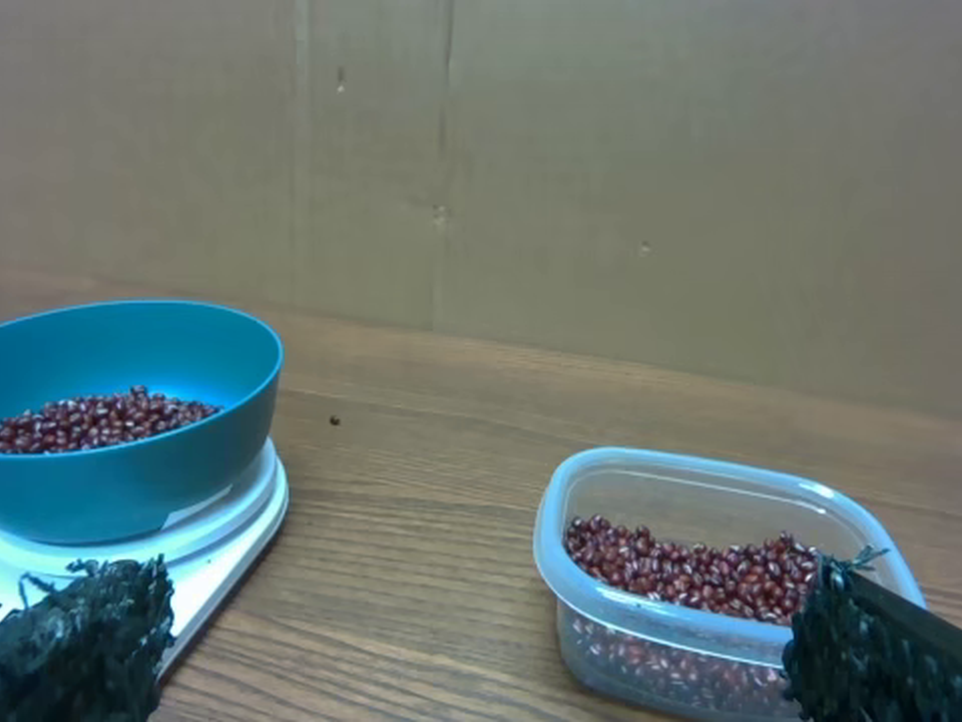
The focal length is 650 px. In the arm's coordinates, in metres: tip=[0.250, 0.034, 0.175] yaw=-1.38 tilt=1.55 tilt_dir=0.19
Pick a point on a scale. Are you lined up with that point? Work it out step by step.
Scale: at (185, 546)
Where the gripper would land if it went straight down: below the picture
Gap right in the picture: about -0.133 m
Gap up in the picture: about 0.166 m
Picture right, in the arm's axes = (cos(yaw), sin(yaw)) = (cos(-1.38), sin(-1.38)) = (0.190, -0.982)
Picture up, in the arm's axes = (-sin(yaw), cos(yaw)) = (0.982, 0.190)
Move = gap right * picture right + gap up * picture up = -0.133 * (0.190, -0.982) + 0.166 * (0.982, 0.190) = (0.138, 0.162) m
New position = tip + move = (0.250, 0.034) + (0.138, 0.162) = (0.388, 0.196) m
Distance to move = sqrt(0.138^2 + 0.162^2) = 0.213 m
Lined up (within 0.02 m)? 0.213 >= 0.02, so no
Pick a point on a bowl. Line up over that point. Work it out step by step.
Bowl: at (95, 402)
Where the gripper would land if it went straight down: below the picture
Gap right in the picture: about -0.222 m
Gap up in the picture: about 0.256 m
Picture right, in the arm's axes = (cos(yaw), sin(yaw)) = (cos(-1.38), sin(-1.38)) = (0.190, -0.982)
Picture up, in the arm's axes = (-sin(yaw), cos(yaw)) = (0.982, 0.190)
Move = gap right * picture right + gap up * picture up = -0.222 * (0.190, -0.982) + 0.256 * (0.982, 0.190) = (0.209, 0.267) m
New position = tip + move = (0.250, 0.034) + (0.209, 0.267) = (0.459, 0.301) m
Distance to move = sqrt(0.209^2 + 0.267^2) = 0.339 m
Lined up already (within 0.02 m)? 0.339 >= 0.02, so no
